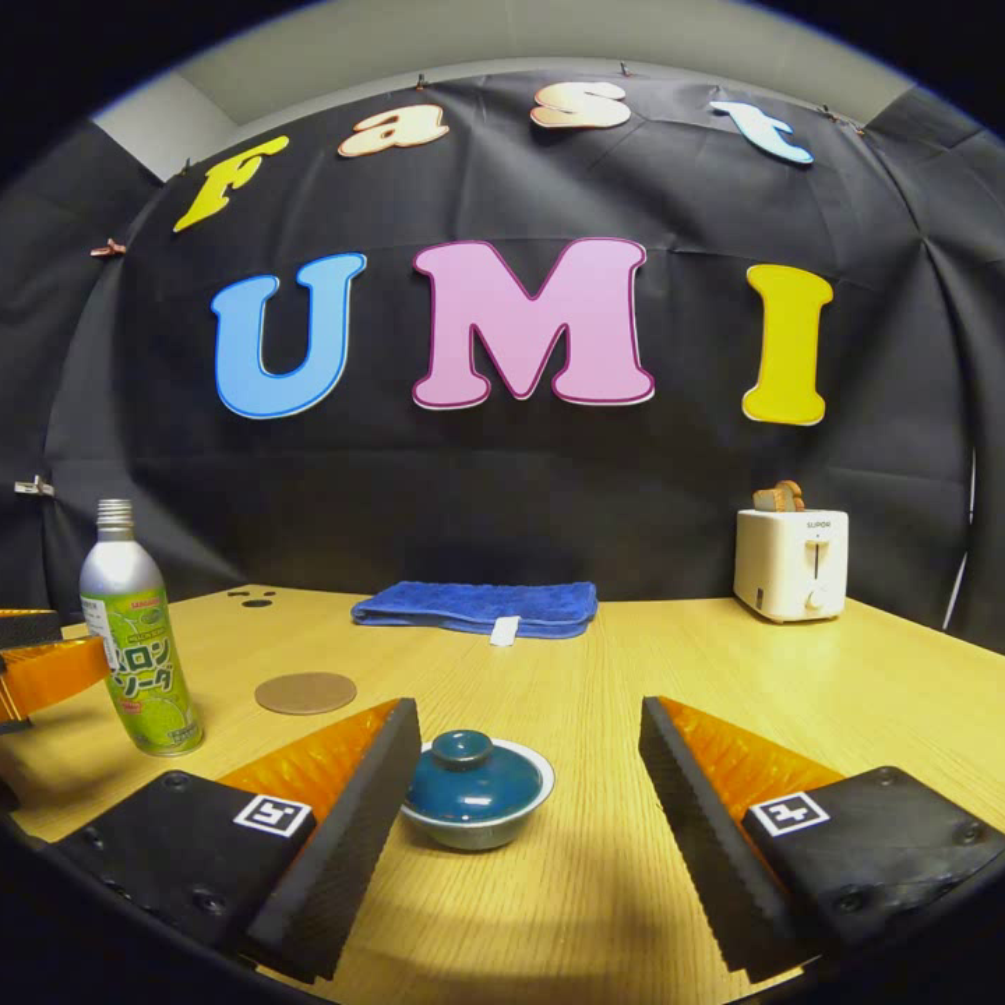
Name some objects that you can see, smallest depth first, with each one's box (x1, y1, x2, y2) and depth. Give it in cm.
teal lidded bowl: [401, 730, 556, 850], 14.8 cm
round brown coaster: [254, 673, 356, 715], 33.6 cm
white toaster: [734, 509, 849, 623], 51.5 cm
yellow letter I: [743, 264, 833, 426], 55.5 cm
blue towel: [352, 581, 597, 638], 61.3 cm
pink letter M: [413, 239, 655, 409], 61.3 cm
blue letter U: [211, 253, 366, 419], 62.6 cm

